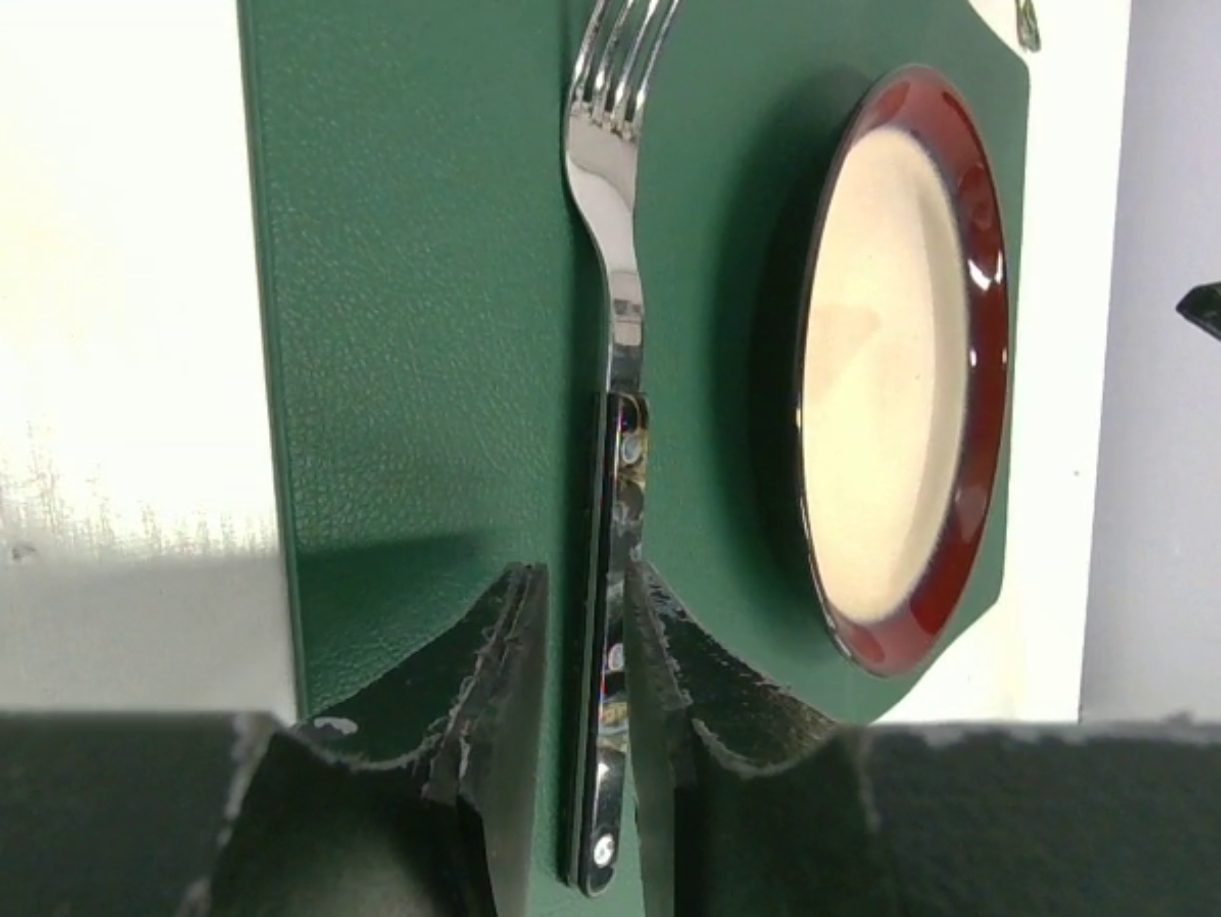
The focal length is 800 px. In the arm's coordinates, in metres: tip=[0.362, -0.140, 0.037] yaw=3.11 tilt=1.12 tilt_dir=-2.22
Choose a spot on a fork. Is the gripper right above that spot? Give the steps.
Fork: pixel (613, 393)
Going straight down, the gripper lands at: (508, 567)
Offset right in the picture ≈ 0.024 m
Offset up in the picture ≈ 0.037 m
Picture right, in the arm's axes = (cos(yaw), sin(yaw)) = (cos(3.11), sin(3.11)) = (-1.000, 0.032)
Picture up, in the arm's axes = (-sin(yaw), cos(yaw)) = (-0.032, -1.000)
Move = offset right * picture right + offset up * picture up = 0.024 * (-1.000, 0.032) + 0.037 * (-0.032, -1.000) = (-0.025, -0.036) m
Target = tip + move = (0.362, -0.140) + (-0.025, -0.036) = (0.337, -0.176) m
Length of the move = sqrt((-0.025)^2 + (-0.036)^2) = 0.044 m
Lined up (within 0.02 m)? 0.044 >= 0.02, so no
